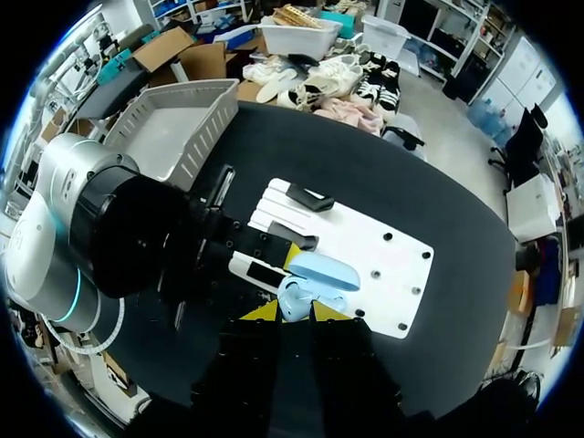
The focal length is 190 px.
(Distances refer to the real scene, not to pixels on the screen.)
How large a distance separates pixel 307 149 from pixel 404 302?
30.5cm

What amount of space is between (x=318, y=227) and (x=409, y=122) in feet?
5.303

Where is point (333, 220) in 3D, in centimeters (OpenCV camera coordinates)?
(5.5, -1.3, 28.2)

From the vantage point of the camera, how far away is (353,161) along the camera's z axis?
0.315m

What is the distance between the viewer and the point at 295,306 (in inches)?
4.52

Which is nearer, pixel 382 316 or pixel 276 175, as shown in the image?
pixel 382 316

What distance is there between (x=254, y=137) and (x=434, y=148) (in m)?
1.685

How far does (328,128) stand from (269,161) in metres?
0.137

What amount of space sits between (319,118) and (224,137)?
197 mm

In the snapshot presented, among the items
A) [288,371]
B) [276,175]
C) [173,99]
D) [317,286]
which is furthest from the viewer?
[173,99]

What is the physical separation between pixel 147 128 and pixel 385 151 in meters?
0.602

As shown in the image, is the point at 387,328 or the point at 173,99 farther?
the point at 173,99

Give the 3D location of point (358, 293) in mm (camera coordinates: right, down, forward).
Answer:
(89, 92, 256)

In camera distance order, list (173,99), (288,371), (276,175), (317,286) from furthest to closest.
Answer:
1. (173,99)
2. (276,175)
3. (288,371)
4. (317,286)

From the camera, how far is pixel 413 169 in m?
0.314

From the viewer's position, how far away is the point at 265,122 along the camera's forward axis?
341mm

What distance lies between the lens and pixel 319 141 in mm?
326

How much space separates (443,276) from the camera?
264 millimetres

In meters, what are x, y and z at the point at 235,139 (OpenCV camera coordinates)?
(-0.117, -0.174, 0.332)

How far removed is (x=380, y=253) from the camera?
26.9 centimetres

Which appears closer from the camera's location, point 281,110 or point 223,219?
point 223,219

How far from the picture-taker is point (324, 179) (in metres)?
0.307

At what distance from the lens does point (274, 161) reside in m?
0.316
